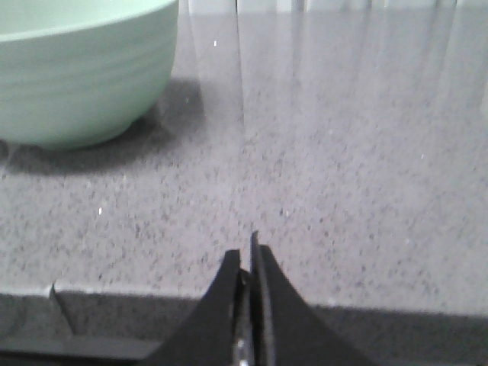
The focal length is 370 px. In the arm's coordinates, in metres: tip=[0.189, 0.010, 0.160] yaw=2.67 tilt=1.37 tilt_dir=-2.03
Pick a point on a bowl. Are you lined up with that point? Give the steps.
Bowl: at (87, 64)
Going straight down, the gripper lands: below the image
Error right in the image: about -0.094 m
Error up in the image: about 0.146 m
Image right, in the arm's axes = (cos(yaw), sin(yaw)) = (cos(2.67), sin(2.67)) = (-0.891, 0.454)
Image up, in the arm's axes = (-sin(yaw), cos(yaw)) = (-0.454, -0.891)
Move = error right * image right + error up * image up = -0.094 * (-0.891, 0.454) + 0.146 * (-0.454, -0.891) = (0.017, -0.173) m
Target = tip + move = (0.189, 0.010) + (0.017, -0.173) = (0.206, -0.163) m
Length of the move = sqrt(0.017^2 + (-0.173)^2) = 0.174 m
Lined up (within 0.02 m)? 0.174 >= 0.02, so no
